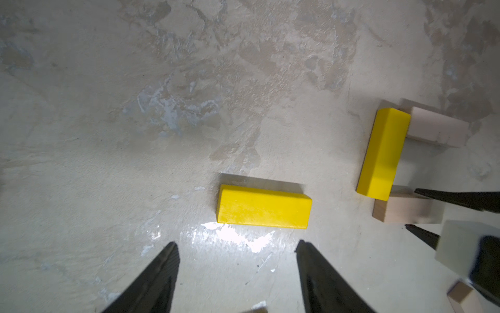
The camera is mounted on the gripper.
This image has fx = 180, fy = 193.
<question>What would a ruler say the yellow block at [254, 206] is, lengthwise (cm)?</question>
<answer>9.0</answer>
<question>Quick check: width of the yellow block at [254, 206] (cm)?</question>
<answer>3.1</answer>
